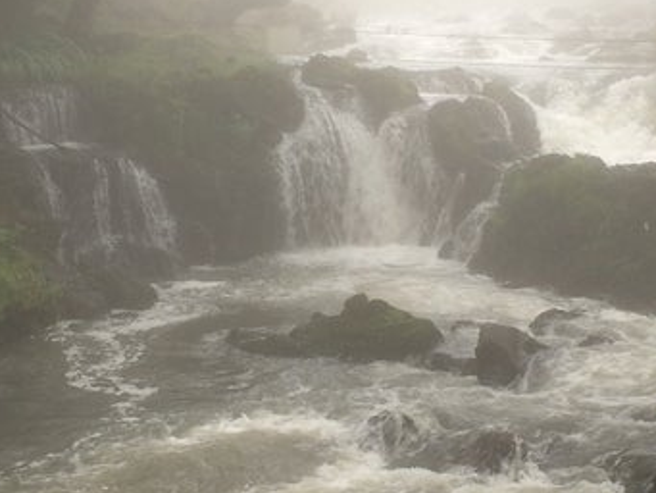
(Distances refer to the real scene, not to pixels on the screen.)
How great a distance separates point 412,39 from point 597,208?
1308 inches

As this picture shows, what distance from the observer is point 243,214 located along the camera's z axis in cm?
2928

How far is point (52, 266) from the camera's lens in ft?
76.9

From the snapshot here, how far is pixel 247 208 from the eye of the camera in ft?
96.3

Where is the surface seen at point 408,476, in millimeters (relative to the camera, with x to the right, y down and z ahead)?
(1057, 3001, 13875)

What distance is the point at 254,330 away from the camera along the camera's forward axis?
2129 centimetres

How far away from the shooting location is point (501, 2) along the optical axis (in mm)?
73635

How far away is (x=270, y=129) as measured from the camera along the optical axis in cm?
2991

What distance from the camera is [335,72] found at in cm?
3299

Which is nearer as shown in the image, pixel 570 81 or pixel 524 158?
pixel 524 158

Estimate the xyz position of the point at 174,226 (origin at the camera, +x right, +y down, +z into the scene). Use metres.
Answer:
(-3.97, -0.52, 27.95)

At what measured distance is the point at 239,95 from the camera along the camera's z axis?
3003 cm

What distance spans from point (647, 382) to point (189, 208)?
1454 centimetres

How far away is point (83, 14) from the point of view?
31.3 m

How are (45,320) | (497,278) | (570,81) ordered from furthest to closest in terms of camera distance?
1. (570,81)
2. (497,278)
3. (45,320)

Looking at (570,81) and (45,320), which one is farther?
(570,81)

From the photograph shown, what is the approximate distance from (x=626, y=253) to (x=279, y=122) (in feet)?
35.6

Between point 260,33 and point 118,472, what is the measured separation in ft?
108

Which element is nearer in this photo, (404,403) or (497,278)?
(404,403)

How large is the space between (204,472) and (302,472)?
4.21 ft

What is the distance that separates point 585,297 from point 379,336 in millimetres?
6707

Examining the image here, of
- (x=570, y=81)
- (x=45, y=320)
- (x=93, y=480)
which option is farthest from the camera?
(x=570, y=81)

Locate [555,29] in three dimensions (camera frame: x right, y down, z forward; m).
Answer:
(12.40, -11.83, 57.61)
